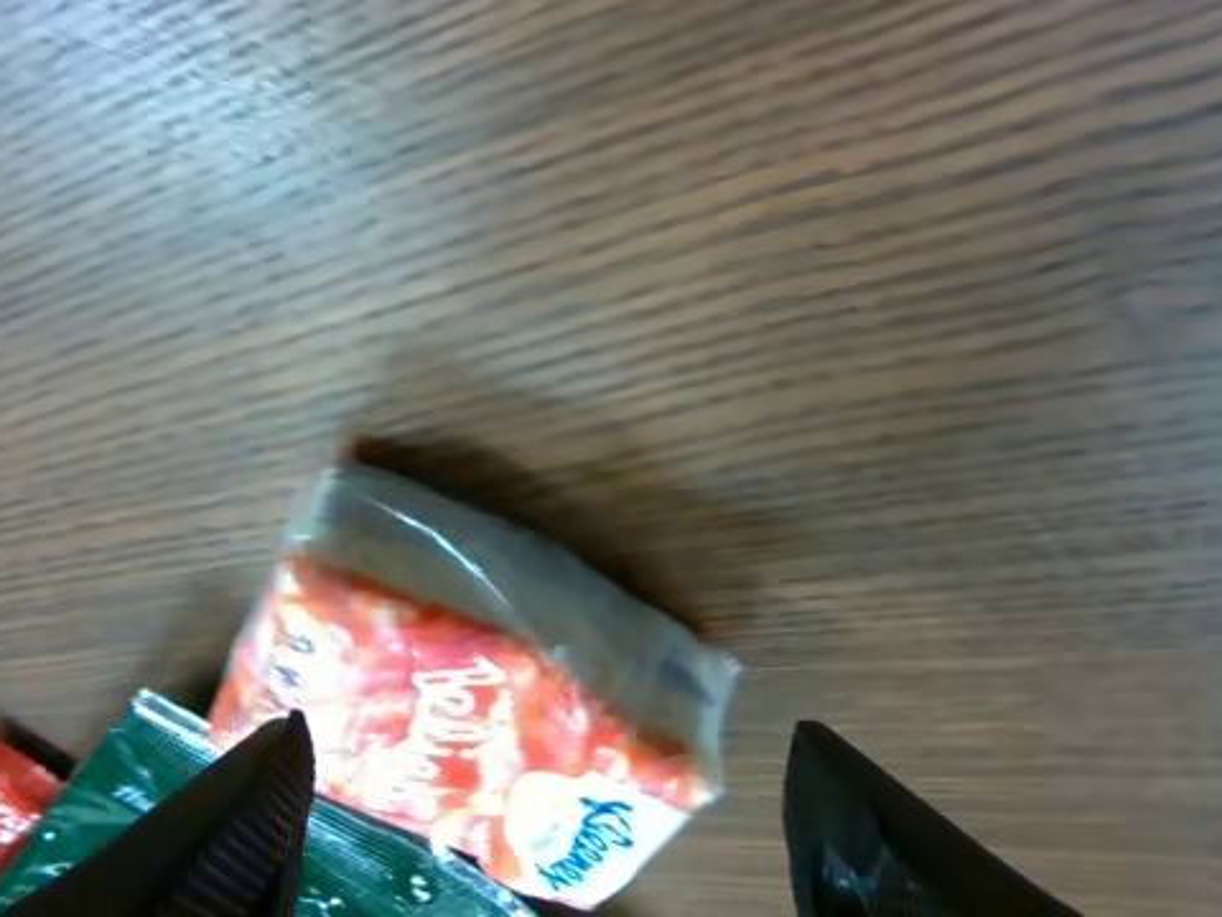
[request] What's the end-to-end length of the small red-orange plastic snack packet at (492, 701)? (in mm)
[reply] I'd guess 68 mm.
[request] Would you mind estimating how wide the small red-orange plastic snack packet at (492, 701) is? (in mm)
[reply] 48 mm
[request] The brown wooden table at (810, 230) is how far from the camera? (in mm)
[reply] The brown wooden table at (810, 230) sits about 96 mm away.
